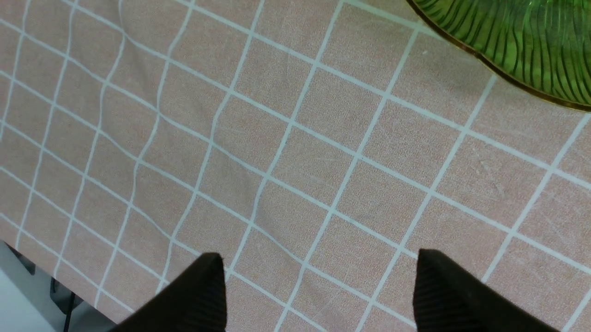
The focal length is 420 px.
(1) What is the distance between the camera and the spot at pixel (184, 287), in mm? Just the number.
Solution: 94
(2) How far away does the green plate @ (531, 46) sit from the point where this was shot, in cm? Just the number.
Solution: 21.0
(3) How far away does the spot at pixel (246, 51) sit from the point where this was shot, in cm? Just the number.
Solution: 27.3
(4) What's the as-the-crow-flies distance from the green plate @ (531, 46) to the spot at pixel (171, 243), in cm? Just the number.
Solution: 26.5
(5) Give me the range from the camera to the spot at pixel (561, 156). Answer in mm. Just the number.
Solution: 223
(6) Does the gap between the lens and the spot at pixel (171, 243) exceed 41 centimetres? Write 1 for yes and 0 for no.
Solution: 0
